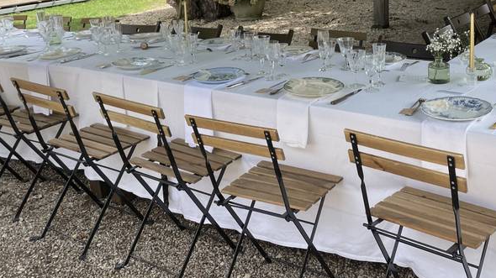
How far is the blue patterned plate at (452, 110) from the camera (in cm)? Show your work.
Endpoints: (420, 108), (492, 108)
Real size: about 31.2 cm
Size in the image = 492 - 420 = 72 px
Focal length: about 590 px
Distance from the camera = focal length * real size / size in the image = 590 * 31.2 / 72 = 255.7 cm
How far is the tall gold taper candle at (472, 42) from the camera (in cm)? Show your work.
Endpoints: (471, 12), (472, 72)
Real size: about 29.2 cm
Size in the image = sqrt((472 - 471)^2 + (72 - 12)^2) = 60 px
Distance from the camera = focal length * real size / size in the image = 590 * 29.2 / 60 = 287.1 cm
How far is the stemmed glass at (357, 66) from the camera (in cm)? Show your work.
Endpoints: (356, 49), (357, 87)
Real size: about 20.4 cm
Size in the image = sqrt((357 - 356)^2 + (87 - 49)^2) = 38 px
Distance from the camera = focal length * real size / size in the image = 590 * 20.4 / 38 = 316.7 cm
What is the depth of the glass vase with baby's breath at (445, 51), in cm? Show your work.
Endpoints: (455, 31), (428, 80)
Real size: about 28.5 cm
Size in the image = sqrt((455 - 428)^2 + (80 - 31)^2) = 56 px
Distance from the camera = focal length * real size / size in the image = 590 * 28.5 / 56 = 300.3 cm
